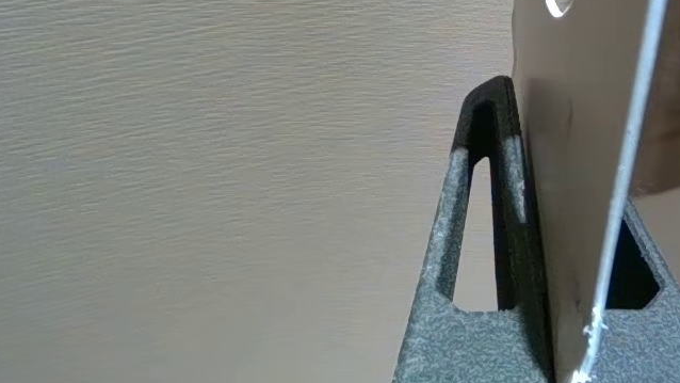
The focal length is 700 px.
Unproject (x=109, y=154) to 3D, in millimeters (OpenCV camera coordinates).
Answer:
(-56, -10, 184)

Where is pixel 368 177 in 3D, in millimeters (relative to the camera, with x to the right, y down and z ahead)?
(9, -4, 211)

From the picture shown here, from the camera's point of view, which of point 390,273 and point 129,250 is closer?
point 129,250

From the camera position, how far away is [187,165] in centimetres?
19.2

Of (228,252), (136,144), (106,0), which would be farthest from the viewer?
(228,252)

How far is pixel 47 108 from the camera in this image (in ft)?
0.566

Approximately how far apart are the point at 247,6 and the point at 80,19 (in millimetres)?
36

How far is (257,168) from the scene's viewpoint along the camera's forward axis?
0.651 ft

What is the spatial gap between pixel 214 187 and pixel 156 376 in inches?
3.09

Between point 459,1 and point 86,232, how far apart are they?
116 millimetres

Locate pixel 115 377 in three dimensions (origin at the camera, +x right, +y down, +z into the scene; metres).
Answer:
(-0.069, 0.058, 0.237)

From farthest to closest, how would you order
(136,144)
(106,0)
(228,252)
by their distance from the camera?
(228,252), (136,144), (106,0)

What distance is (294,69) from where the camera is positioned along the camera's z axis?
18.1 centimetres

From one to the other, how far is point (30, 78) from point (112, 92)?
0.017 metres

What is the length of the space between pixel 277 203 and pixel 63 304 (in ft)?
0.214

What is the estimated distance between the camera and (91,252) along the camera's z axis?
203 millimetres

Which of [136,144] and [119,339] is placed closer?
[136,144]

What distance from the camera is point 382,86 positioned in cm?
19.1

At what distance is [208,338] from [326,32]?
0.113 meters

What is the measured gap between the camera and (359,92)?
19.0 centimetres

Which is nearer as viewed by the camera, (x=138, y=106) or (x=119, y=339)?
(x=138, y=106)

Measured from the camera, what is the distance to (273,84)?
0.182 metres

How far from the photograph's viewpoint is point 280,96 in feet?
0.608
